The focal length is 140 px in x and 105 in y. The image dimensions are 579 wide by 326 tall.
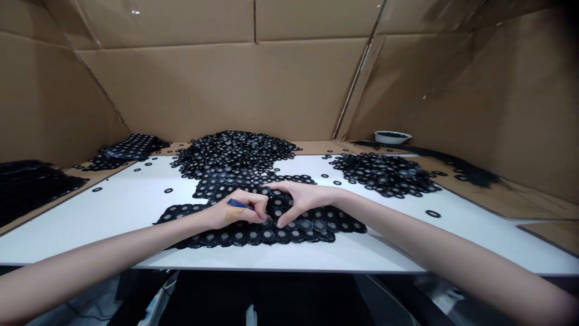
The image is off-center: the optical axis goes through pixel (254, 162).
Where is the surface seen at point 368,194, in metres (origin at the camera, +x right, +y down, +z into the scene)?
(0.258, 0.097, 0.320)

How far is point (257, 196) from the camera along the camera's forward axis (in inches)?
8.54

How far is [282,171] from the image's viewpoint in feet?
1.361

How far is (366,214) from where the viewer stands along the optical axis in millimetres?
198

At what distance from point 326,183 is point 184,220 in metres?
0.327

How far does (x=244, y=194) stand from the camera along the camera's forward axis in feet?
0.712

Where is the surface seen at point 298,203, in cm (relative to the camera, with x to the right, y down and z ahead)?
(6.9, 8.6, 22.4)

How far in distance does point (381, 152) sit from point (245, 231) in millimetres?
589

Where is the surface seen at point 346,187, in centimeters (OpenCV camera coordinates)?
(22.6, 8.2, 34.9)

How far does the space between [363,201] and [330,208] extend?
0.065 m

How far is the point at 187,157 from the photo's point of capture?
0.482 meters

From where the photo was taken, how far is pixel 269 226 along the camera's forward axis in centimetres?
23.7

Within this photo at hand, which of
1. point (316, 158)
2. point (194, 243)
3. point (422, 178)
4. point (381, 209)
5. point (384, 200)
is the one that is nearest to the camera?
point (381, 209)

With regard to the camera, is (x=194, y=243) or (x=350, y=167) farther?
(x=350, y=167)

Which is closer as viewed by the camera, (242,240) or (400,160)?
(242,240)

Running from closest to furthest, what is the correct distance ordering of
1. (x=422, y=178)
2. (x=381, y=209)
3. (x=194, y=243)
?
1. (x=381, y=209)
2. (x=194, y=243)
3. (x=422, y=178)

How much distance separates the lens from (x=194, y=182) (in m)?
0.382

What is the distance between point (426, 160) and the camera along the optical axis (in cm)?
43.8

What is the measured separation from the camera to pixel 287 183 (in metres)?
0.253

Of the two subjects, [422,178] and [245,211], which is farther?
[422,178]

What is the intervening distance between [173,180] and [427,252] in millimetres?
497

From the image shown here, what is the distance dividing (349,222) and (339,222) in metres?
0.019

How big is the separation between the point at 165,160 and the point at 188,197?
27.8 cm
